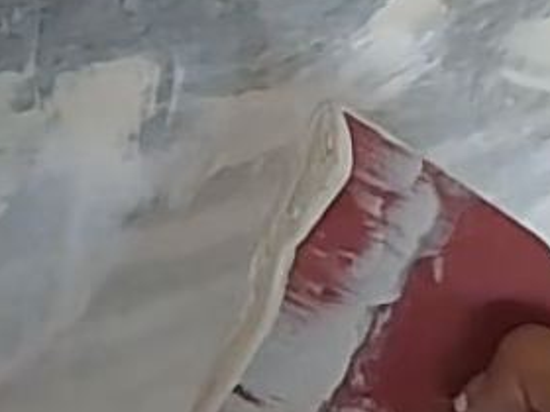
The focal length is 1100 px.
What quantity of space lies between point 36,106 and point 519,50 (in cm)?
19.6

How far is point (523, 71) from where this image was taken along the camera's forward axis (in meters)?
0.441

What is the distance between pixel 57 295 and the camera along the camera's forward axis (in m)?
0.417

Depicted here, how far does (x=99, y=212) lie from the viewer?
39.1 centimetres

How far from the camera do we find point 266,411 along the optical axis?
0.358 metres

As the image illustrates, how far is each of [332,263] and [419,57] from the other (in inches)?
4.06

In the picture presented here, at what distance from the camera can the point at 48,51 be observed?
321 millimetres

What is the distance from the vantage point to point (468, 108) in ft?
1.461

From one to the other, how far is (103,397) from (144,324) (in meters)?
0.054

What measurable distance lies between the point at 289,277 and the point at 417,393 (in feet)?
0.176

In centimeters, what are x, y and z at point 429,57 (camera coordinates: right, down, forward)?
(5.7, -5.5, 40.6)

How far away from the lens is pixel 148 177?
1.271 ft

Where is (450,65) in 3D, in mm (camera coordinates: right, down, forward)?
(67, -53, 416)

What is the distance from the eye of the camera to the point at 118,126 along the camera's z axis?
0.360 meters

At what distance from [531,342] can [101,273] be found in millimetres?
173

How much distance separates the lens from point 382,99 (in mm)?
415

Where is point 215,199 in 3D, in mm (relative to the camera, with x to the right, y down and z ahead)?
(-22, -3, 414)

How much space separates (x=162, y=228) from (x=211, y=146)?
0.043 metres
